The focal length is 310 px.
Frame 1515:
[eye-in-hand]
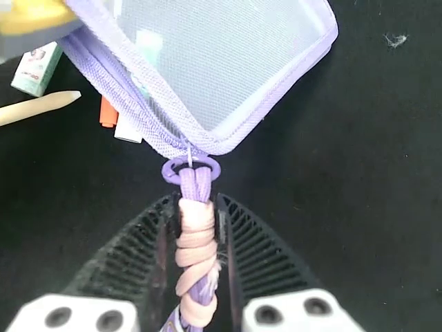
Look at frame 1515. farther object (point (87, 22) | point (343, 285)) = Point (343, 285).
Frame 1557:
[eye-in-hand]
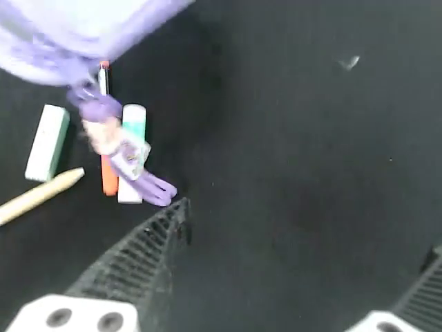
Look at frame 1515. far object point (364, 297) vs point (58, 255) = Point (364, 297).
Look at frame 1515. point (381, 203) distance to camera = 11.5 inches.
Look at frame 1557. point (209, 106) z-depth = 11.6 inches.
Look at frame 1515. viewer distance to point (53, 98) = 8.9 inches.
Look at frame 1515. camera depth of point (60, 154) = 9.1 inches.
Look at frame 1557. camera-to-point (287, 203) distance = 11.4 inches.
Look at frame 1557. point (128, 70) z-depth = 11.4 inches.
